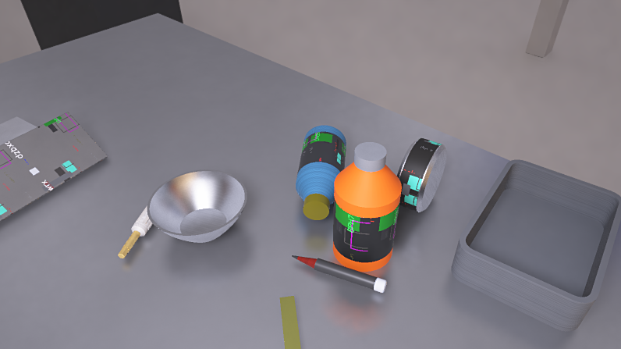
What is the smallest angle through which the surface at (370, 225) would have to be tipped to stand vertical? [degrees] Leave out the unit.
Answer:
0
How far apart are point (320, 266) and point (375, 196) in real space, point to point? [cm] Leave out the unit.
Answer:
10.6
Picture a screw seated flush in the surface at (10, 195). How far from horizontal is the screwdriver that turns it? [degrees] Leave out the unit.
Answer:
50
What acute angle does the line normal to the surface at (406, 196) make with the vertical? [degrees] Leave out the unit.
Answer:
87
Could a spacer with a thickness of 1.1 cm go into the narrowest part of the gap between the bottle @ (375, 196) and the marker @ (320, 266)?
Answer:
no
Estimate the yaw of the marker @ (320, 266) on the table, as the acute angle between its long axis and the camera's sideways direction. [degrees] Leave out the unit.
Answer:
24
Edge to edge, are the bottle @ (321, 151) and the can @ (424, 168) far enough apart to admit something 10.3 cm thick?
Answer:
no
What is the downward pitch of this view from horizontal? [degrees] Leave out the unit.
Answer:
39
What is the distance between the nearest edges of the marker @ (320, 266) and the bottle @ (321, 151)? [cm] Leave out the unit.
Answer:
5.1
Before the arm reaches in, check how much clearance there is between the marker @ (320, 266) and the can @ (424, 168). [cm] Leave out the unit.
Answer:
10.1
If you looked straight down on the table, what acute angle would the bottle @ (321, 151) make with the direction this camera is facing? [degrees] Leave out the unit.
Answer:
7
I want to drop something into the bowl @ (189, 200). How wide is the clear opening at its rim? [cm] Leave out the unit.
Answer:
10.4
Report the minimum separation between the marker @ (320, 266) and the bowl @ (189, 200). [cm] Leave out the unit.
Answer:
7.2
